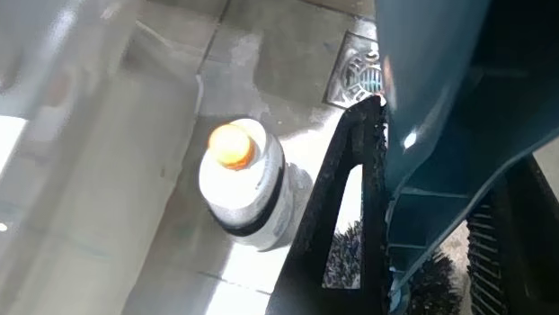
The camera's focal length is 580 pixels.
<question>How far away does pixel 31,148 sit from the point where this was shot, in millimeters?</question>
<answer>296</answer>
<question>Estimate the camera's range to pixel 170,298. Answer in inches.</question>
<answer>26.9</answer>
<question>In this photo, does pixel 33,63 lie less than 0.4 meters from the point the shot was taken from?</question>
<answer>yes</answer>
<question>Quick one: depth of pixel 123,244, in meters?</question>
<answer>0.631</answer>
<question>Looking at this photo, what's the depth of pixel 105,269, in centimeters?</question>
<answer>61.3</answer>
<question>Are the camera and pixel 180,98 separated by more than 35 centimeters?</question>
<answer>yes</answer>
